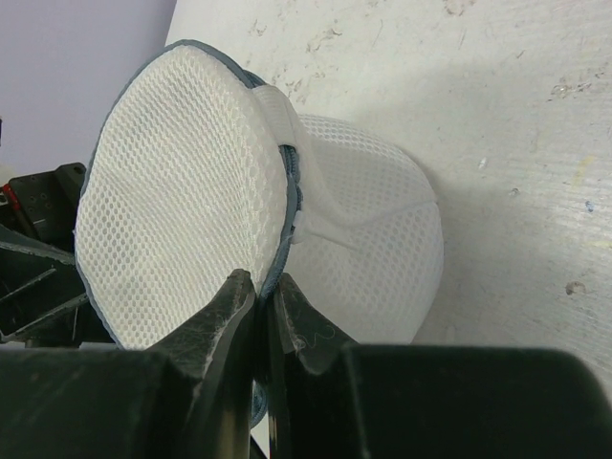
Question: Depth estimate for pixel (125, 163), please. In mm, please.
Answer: 180 mm

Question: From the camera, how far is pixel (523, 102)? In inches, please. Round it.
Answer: 8 in

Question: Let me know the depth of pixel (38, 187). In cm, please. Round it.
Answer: 29 cm

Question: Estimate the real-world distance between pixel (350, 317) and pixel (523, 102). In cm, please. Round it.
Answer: 12 cm

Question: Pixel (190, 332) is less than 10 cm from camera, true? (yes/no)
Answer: yes

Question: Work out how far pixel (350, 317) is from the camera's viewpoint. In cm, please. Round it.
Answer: 16 cm

